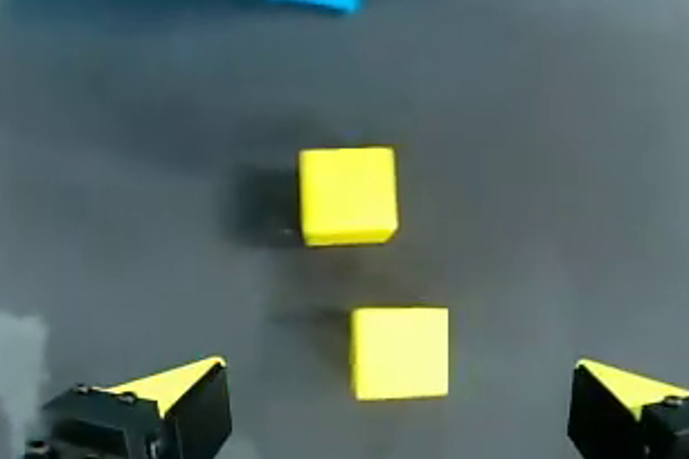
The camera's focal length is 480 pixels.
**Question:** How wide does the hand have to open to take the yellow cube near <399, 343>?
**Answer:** Around 3.2 centimeters

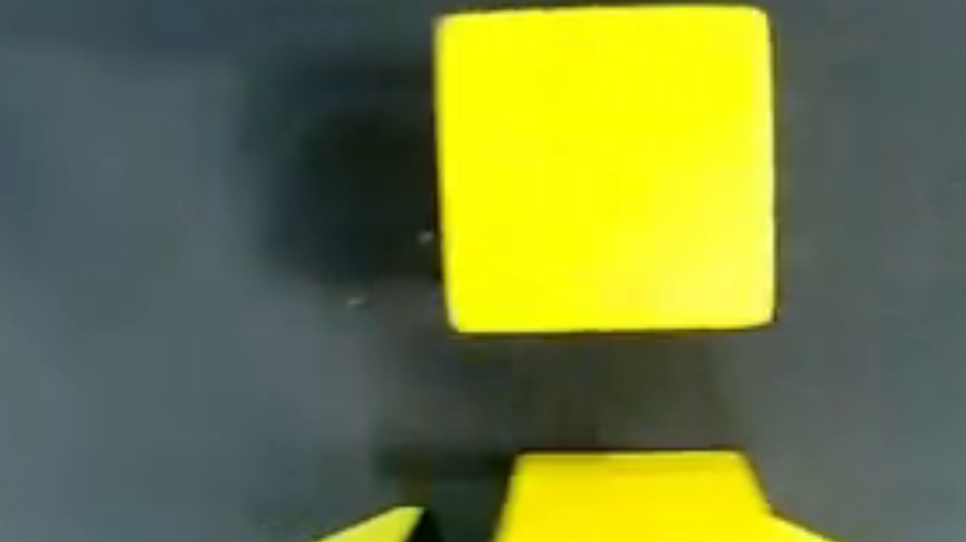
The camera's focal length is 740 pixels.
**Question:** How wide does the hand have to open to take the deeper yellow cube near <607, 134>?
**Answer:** Around 3.0 centimeters

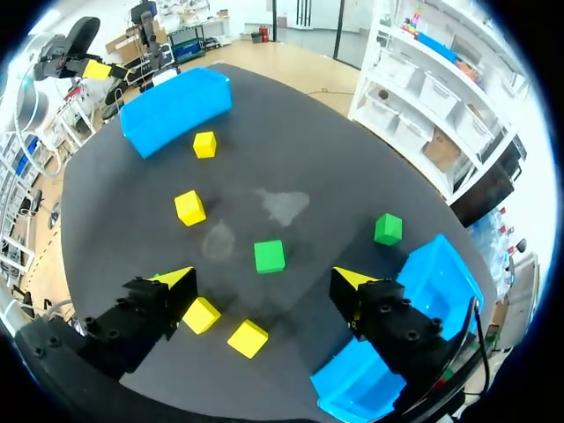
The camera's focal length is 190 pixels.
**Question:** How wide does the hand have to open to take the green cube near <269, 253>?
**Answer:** Around 2.9 centimeters

